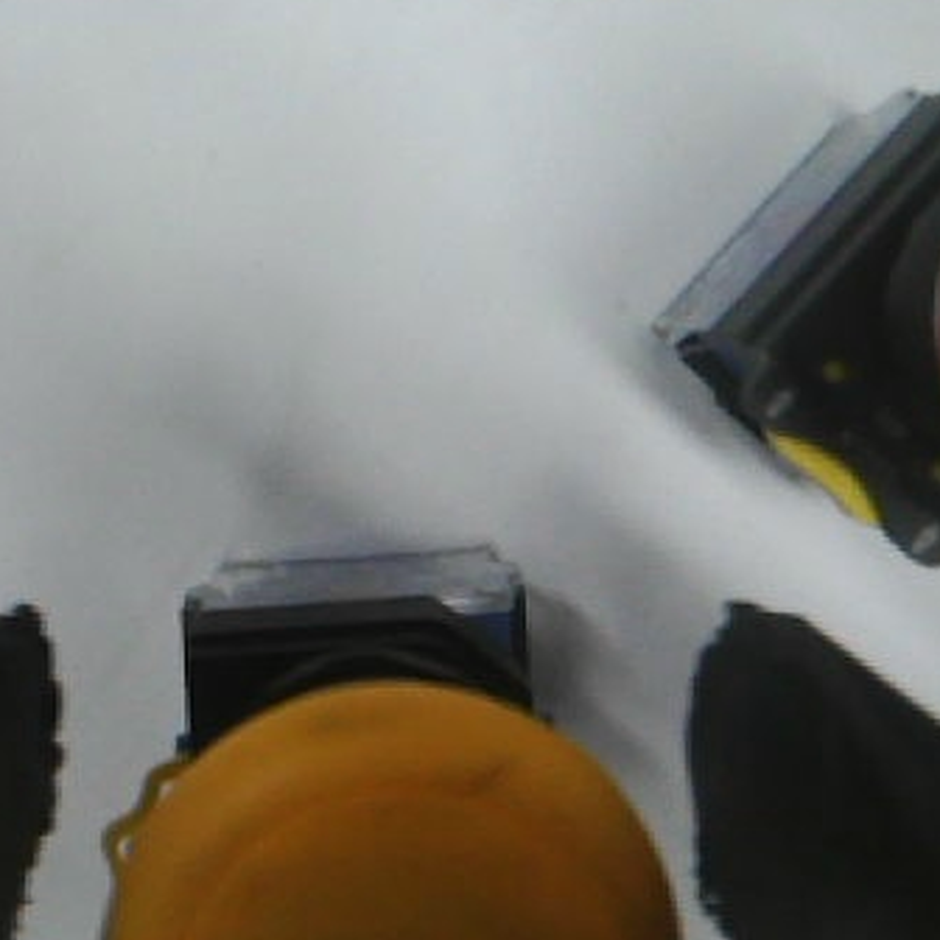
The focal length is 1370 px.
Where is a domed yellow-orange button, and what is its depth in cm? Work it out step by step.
Pixel: (395, 899)
Endpoints: (116, 902), (672, 902)
Size in the image = 672 - 116 = 556 px
Actual size ≈ 3.6 cm
Distance = focal length · actual size / size in the image = 1370 · 3.6 / 556 = 8.9 cm
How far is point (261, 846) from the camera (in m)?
0.087
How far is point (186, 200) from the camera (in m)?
0.158
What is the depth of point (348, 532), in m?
0.161
